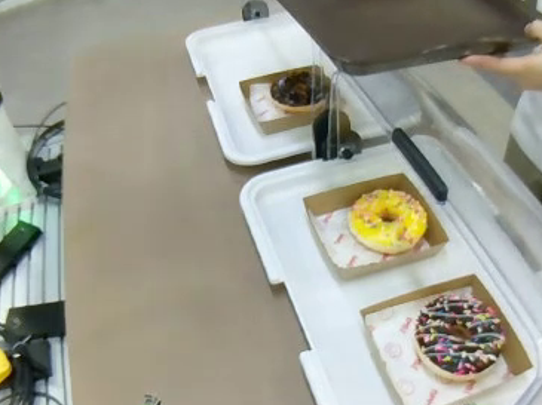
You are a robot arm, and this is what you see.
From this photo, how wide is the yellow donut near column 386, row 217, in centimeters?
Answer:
9.4
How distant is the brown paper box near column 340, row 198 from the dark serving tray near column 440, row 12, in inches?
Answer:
10.4
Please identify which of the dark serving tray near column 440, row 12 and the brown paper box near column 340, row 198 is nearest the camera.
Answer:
dark serving tray
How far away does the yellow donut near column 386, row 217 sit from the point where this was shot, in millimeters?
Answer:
654
